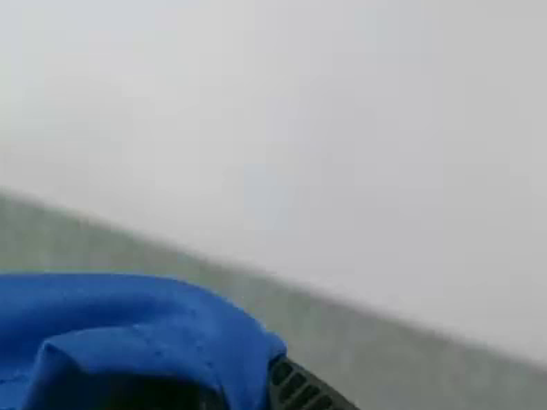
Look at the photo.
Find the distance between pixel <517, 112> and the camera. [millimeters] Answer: 518 mm
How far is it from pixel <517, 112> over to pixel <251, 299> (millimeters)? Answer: 278 mm
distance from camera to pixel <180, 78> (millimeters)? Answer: 523 mm
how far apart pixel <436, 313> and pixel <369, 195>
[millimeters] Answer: 163 mm
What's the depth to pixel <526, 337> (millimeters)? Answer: 653 mm
